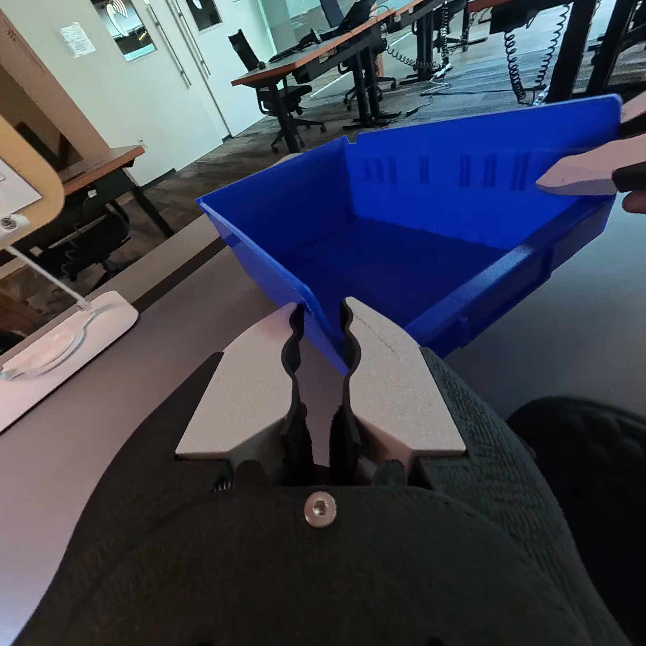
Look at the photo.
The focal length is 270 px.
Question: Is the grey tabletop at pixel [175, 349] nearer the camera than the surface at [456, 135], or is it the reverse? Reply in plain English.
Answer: Measured from the camera, the closer of the grey tabletop at pixel [175, 349] and the surface at [456, 135] is the surface at [456, 135].

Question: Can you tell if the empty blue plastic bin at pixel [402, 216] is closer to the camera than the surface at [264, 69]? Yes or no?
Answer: Yes

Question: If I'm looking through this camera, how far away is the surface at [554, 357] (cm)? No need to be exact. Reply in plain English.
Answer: In camera coordinates, the surface at [554, 357] has a depth of 20 centimetres.

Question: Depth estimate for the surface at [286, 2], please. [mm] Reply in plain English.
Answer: The camera sees the surface at [286, 2] at a depth of 3850 millimetres.

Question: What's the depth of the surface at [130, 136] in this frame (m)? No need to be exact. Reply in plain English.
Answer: The surface at [130, 136] has a depth from the camera of 3.54 metres.

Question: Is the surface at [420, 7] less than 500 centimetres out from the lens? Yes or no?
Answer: Yes

